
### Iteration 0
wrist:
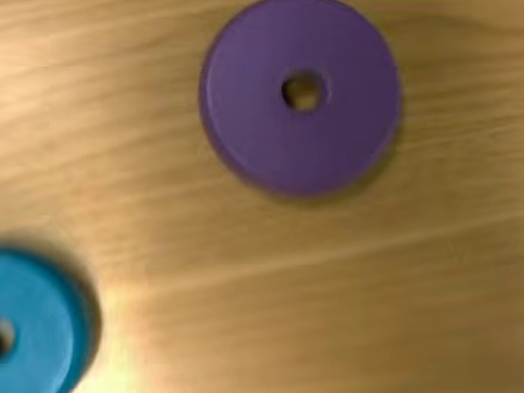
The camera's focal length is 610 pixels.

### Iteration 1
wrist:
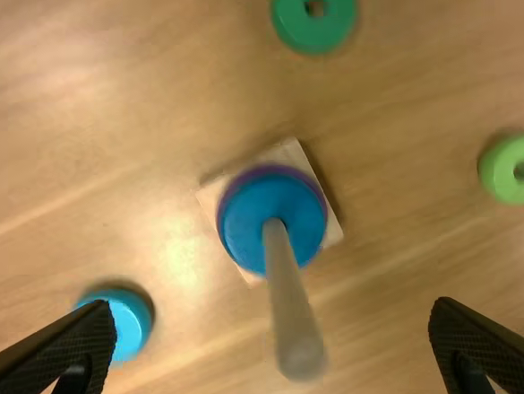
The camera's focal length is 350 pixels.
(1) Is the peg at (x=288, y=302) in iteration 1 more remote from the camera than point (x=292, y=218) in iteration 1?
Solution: No.
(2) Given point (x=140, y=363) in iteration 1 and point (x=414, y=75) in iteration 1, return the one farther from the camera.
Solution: That's point (x=140, y=363) in iteration 1.

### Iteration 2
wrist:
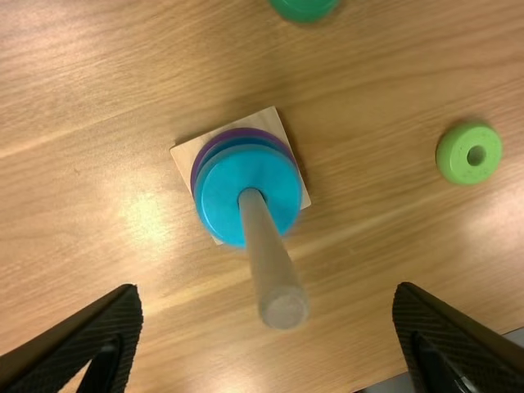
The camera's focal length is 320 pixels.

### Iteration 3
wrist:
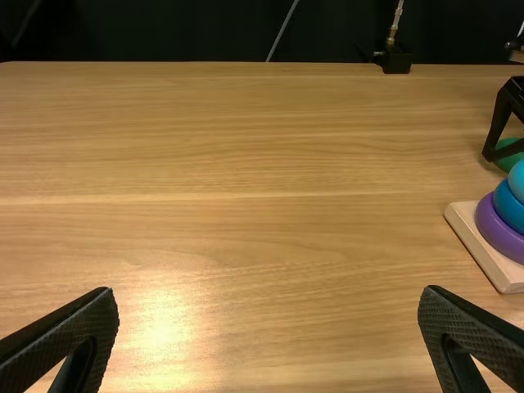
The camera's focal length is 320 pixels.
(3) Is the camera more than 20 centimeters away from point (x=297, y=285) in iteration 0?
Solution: Yes.

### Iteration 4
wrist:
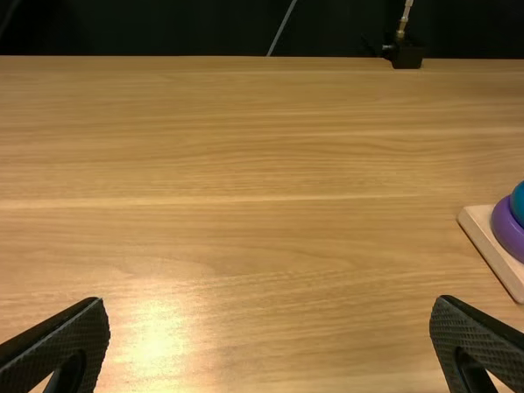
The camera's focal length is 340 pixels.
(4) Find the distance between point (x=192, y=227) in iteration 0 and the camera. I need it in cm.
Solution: 23.8 centimeters.
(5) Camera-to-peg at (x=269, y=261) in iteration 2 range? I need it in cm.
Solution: The camera is 10.0 centimeters from the peg at (x=269, y=261) in iteration 2.
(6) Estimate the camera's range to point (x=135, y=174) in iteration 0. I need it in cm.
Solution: Looks like 23.7 centimeters.
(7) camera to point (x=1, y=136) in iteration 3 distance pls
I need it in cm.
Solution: I'd estimate 37.6 centimeters.
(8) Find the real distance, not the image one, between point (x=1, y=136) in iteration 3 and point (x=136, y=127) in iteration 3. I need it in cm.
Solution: I get 15.3 centimeters.
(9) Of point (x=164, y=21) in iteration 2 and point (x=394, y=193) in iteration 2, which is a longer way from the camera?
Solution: Point (x=394, y=193) in iteration 2.
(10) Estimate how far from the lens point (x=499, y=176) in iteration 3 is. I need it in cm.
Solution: The depth is 34.8 centimeters.
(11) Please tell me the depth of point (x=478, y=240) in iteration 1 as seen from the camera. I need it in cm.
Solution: Somewhere near 28.8 centimeters.
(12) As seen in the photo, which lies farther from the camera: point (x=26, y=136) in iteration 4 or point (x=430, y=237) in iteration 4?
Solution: Farther: point (x=26, y=136) in iteration 4
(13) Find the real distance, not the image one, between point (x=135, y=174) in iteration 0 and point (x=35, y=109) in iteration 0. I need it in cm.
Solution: I'd say 4.6 centimeters.
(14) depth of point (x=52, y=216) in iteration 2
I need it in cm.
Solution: Looks like 25.1 centimeters.
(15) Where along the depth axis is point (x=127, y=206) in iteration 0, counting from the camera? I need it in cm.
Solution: Close to 23.6 centimeters.
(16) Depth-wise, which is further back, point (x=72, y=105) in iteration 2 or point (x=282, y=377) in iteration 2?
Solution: I think point (x=282, y=377) in iteration 2.
